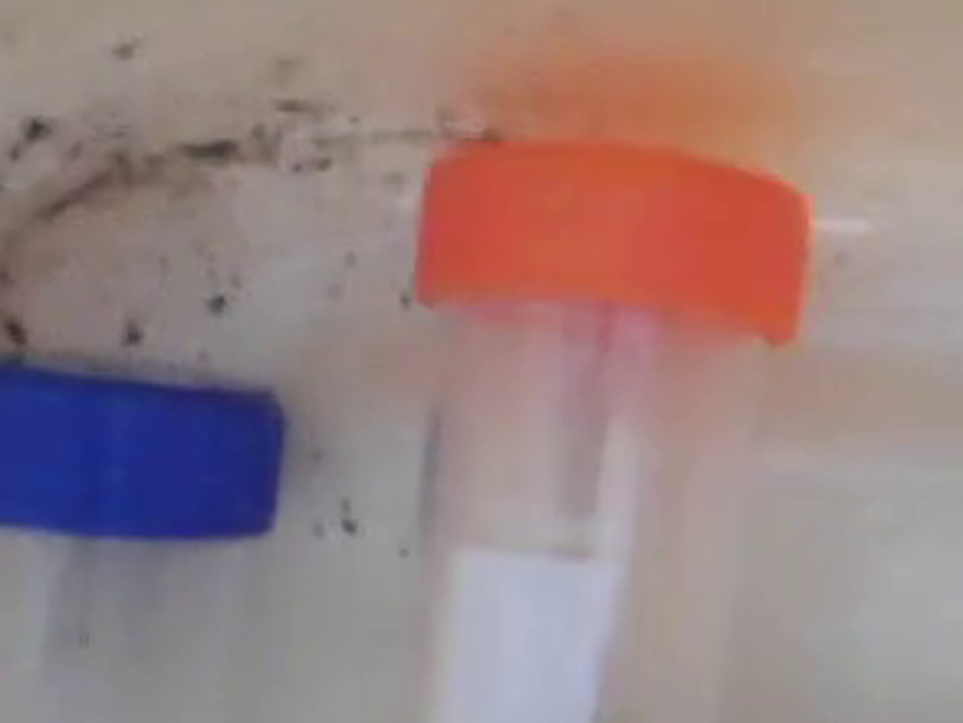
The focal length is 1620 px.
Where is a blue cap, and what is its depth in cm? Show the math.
Location: (57, 451)
Opposite edges: (72, 535), (91, 372)
Size in the image = sqrt((91 - 72)**2 + (535 - 372)**2) = 164 px
Actual size ~ 1.5 cm
Distance = focal length * actual size / size in the image = 1620 * 1.5 / 164 = 14.8 cm
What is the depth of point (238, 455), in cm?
15.7
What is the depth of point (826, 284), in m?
0.158
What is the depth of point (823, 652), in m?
0.159
